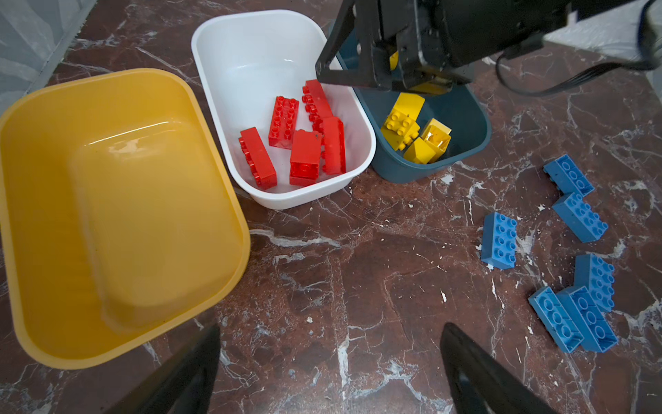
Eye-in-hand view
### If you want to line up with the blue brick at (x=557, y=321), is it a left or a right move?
right

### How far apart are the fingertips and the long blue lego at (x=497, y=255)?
28.9 cm

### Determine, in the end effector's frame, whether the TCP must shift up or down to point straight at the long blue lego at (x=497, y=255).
down

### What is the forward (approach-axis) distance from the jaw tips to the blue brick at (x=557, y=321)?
13.4 cm

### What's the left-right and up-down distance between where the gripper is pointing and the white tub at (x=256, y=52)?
10.1 cm to the left; 12.3 cm up

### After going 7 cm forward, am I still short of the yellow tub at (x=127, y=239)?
yes

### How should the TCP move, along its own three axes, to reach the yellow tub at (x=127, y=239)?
21.1 cm to the left; 5.1 cm down; 14.6 cm forward

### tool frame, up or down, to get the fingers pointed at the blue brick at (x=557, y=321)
down

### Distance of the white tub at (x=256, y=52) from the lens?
33.6 cm

